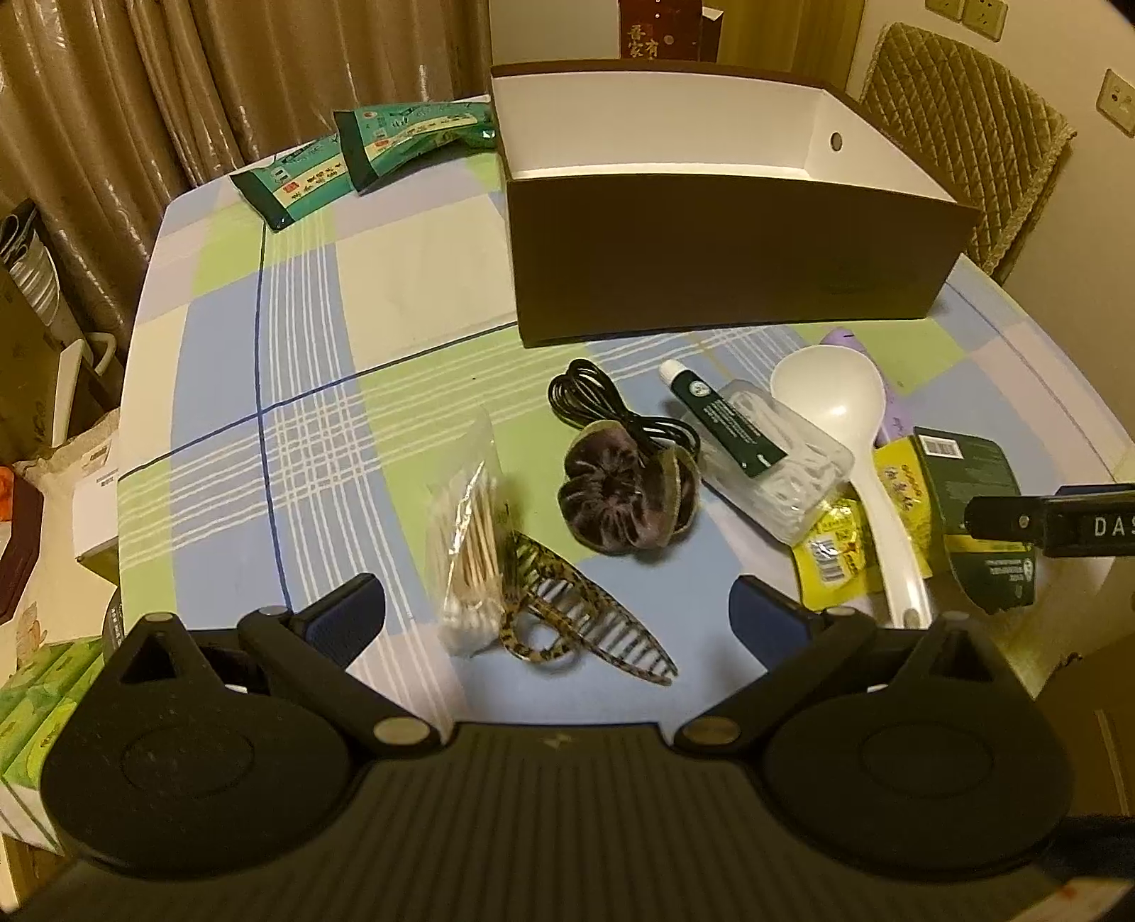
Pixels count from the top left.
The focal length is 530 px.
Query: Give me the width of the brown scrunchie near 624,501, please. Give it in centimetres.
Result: Approximately 6.5 centimetres.
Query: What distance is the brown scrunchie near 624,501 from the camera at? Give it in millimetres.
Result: 248 millimetres, roughly.
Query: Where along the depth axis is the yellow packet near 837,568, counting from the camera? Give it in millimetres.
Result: About 238 millimetres from the camera.
